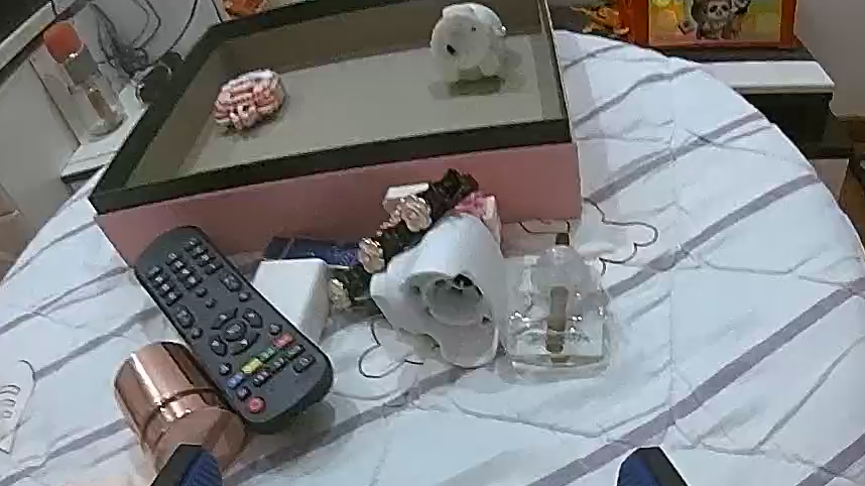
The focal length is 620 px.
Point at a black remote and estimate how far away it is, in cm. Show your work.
Position in the image: (256, 357)
Opposite edges: (193, 355), (264, 297)
Size in pixels = sqrt((264 - 193)**2 + (355 - 297)**2) = 92 px
Actual size ~ 4.2 cm
Depth = focal length * actual size / size in pixels = 620 * 4.2 / 92 = 28.3 cm
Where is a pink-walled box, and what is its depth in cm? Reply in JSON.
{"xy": [368, 120], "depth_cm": 41.1}
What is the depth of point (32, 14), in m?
1.038
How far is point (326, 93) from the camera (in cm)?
45.2
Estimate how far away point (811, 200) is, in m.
0.283
